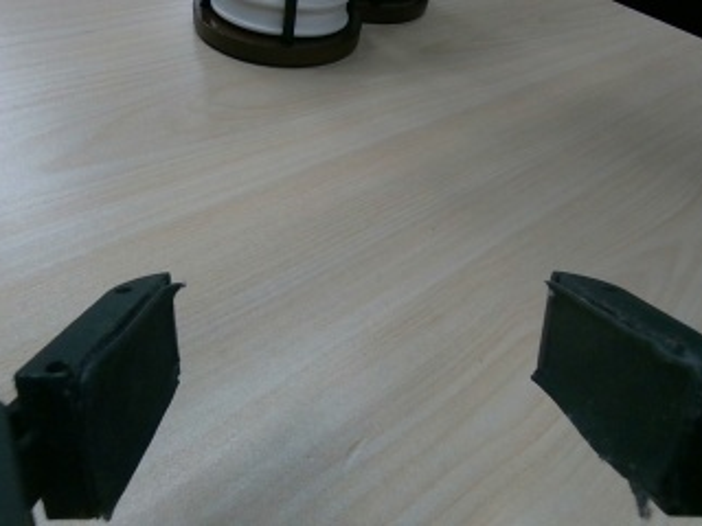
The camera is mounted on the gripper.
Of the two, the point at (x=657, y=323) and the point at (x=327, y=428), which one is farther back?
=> point at (x=327, y=428)
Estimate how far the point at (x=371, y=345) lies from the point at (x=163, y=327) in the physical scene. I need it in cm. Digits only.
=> 8.4
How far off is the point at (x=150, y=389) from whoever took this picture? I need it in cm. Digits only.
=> 8.1
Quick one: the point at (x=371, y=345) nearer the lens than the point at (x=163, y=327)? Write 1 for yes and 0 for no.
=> 0
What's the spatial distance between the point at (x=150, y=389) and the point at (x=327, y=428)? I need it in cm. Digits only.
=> 6.6
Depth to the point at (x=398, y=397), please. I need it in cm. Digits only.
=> 14.6
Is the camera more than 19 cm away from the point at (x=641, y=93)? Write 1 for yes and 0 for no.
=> 1
